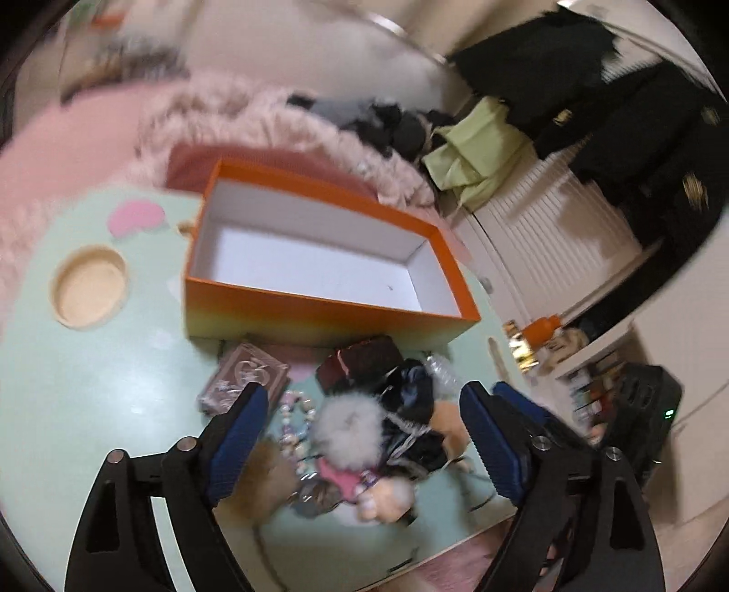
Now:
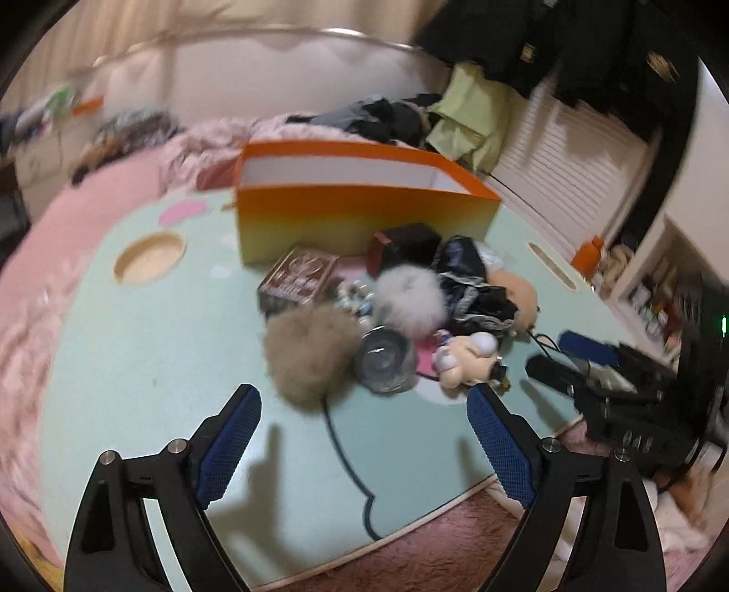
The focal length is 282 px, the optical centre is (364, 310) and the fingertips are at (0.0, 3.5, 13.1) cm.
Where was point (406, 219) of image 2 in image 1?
[371, 329]
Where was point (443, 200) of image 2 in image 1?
[417, 319]
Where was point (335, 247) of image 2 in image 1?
[290, 340]
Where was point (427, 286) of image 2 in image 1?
[370, 425]
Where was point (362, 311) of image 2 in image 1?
[301, 437]
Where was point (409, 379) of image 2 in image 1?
[331, 503]
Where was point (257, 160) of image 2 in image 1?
[232, 184]
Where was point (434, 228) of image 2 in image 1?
[398, 343]
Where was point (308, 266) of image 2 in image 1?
[255, 376]
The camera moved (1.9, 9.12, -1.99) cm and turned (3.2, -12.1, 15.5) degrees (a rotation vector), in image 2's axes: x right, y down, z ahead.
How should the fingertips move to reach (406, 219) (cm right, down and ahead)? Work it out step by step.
In image 1: (371, 329)
Lens distortion: small
Corrected for the turn = (371, 329) rotated by (-3.2, 12.1, -15.5) degrees = (439, 335)
Shift in y = 335 - 219 = 116 px
Pixels from centre = 335 - 310 = 25 px
Depth = (focal length * move down - pixels from centre * move ahead) / shift = (282 * 9.12 - 25 * (-1.99)) / 116 = (2571.84 - (-49.75)) / 116 = 2621.59 / 116 = 22.6 cm
Right of the camera ~ 3.5 cm
Down from the camera ~ -7.6 cm
From the fingertips = (right, down, depth) - fingertips = (3.5, -7.6, 22.6) - (0.0, 3.5, 13.1) = (3.5, -11.1, 9.5) cm
Between the fingers? no
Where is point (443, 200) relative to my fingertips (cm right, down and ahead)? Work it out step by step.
In image 1: (417, 319)
Lens distortion: too large to triangulate
Depth ~ 21.4 cm
Right of the camera ~ 6.5 cm
Down from the camera ~ -9.1 cm
From the fingertips = (right, down, depth) - fingertips = (6.5, -9.1, 21.4) - (0.0, 3.5, 13.1) = (6.5, -12.6, 8.3) cm
Between the fingers? no
